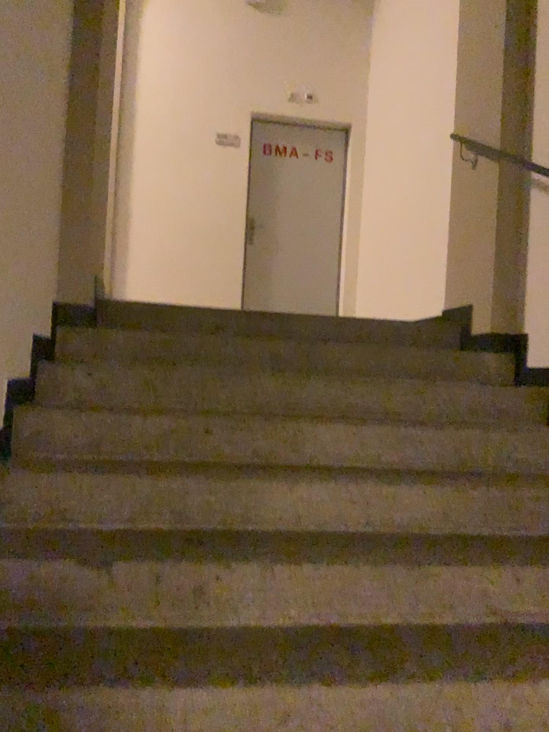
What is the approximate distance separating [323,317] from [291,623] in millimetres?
1990

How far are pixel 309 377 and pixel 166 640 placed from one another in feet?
4.76

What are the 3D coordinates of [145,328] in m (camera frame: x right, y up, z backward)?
(-0.59, 0.14, -2.84)

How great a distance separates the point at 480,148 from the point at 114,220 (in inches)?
77.4

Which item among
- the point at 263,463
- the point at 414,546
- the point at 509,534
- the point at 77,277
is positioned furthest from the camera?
the point at 77,277

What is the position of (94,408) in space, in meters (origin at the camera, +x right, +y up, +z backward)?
(-0.65, -0.19, -2.23)

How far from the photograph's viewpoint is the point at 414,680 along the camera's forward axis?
1.35 meters

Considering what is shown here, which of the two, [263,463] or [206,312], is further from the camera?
[206,312]

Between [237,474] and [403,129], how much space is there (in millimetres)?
3393

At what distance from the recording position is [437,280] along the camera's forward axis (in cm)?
412

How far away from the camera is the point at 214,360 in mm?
2715

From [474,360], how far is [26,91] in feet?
7.07

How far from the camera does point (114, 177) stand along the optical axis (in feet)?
10.2

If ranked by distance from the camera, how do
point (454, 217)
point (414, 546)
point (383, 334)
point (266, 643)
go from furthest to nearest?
point (454, 217)
point (383, 334)
point (414, 546)
point (266, 643)

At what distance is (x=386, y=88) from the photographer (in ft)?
15.9

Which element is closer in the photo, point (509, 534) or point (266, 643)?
point (266, 643)

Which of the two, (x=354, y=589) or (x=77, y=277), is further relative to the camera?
(x=77, y=277)

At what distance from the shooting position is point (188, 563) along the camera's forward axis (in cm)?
158

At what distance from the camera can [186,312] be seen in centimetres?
295

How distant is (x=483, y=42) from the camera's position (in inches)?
127

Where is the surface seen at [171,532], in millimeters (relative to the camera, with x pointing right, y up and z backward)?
(-291, -497, -1748)

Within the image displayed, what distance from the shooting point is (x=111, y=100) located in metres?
2.91

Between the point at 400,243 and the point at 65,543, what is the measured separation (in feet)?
11.5
